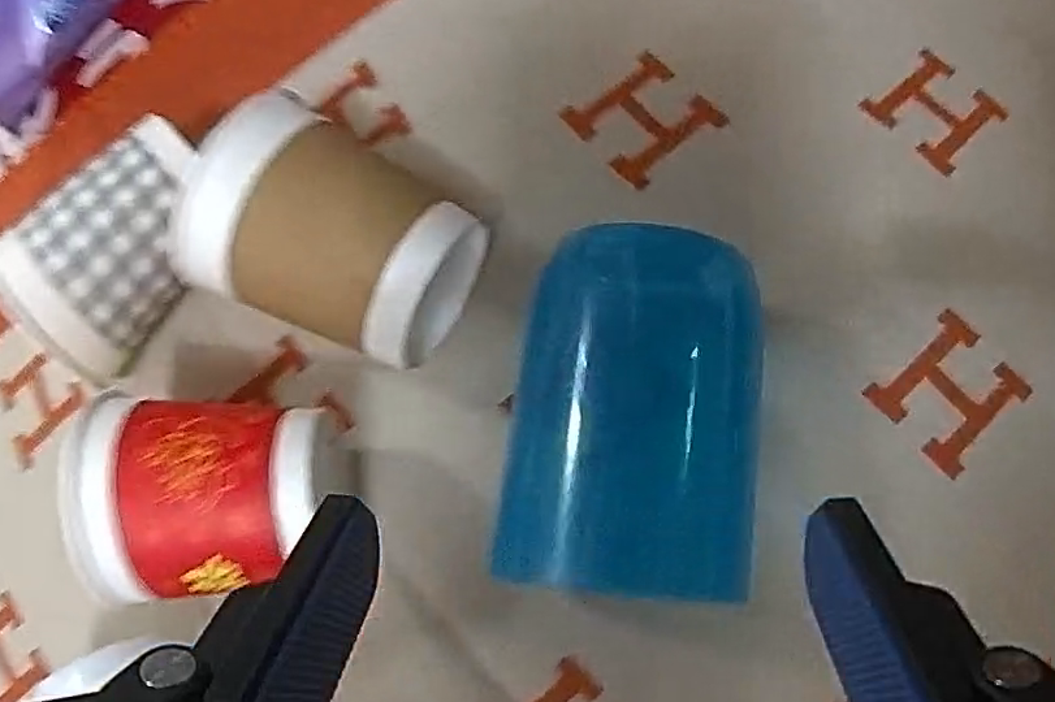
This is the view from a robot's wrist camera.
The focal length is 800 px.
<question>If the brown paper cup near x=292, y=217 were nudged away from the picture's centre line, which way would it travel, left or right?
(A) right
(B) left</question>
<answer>B</answer>
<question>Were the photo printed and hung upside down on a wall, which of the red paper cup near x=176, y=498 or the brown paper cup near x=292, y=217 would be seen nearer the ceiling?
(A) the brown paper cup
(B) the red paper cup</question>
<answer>B</answer>
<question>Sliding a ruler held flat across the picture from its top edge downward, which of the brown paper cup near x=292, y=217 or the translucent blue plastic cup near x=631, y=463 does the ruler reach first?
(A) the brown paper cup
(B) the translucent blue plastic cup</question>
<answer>A</answer>
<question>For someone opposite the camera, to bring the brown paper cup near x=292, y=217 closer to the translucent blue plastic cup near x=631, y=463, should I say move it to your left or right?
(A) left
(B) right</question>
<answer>A</answer>
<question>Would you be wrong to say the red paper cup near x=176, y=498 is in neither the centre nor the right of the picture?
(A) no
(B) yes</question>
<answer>A</answer>
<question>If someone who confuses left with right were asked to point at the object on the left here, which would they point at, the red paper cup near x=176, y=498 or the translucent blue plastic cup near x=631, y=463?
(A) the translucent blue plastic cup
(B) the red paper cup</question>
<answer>A</answer>
